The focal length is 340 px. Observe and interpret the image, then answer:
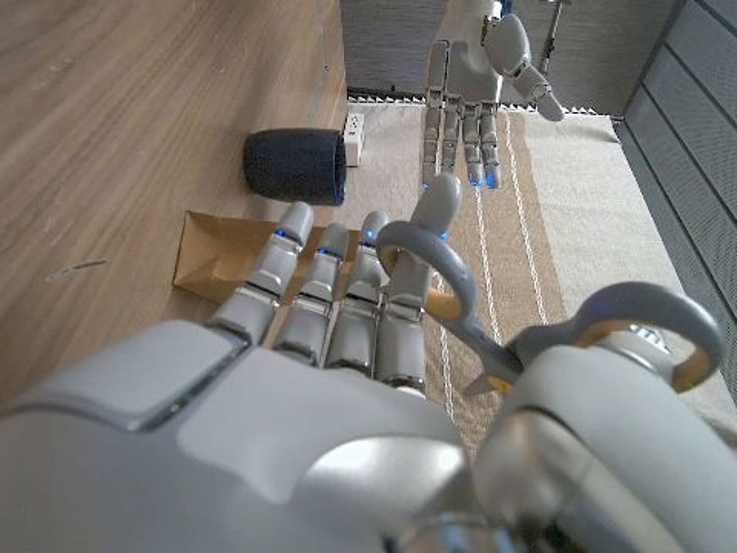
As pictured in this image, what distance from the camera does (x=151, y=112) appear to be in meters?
0.265

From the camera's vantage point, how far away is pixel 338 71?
2.903 ft

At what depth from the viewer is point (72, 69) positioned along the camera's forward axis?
207 millimetres

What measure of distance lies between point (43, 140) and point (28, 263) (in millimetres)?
58

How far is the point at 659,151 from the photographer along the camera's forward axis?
68.43 inches

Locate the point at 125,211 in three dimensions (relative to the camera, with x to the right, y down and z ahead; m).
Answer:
(-0.159, -0.039, 0.245)

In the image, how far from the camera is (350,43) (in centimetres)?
194.7

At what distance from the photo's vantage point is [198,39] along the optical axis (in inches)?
12.45

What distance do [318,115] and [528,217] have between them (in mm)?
549

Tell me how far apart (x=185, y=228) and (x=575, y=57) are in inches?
91.97

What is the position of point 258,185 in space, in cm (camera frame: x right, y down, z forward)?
(-12.4, -9.7, 41.3)

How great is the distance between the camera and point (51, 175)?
19.8 cm

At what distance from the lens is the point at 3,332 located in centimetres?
17.8

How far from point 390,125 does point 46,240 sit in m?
1.000

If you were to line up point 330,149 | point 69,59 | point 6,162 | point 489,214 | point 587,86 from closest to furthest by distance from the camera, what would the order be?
point 6,162 < point 69,59 < point 330,149 < point 489,214 < point 587,86

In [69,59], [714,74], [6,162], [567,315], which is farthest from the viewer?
[714,74]

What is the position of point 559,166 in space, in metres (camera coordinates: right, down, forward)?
(0.551, -0.291, 0.939)

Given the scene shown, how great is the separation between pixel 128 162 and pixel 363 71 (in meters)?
2.059

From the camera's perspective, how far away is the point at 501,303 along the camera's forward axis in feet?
2.332

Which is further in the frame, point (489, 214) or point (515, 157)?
point (515, 157)

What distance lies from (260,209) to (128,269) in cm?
22.0

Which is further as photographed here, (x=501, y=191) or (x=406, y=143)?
(x=406, y=143)

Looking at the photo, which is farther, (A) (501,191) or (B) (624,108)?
(B) (624,108)
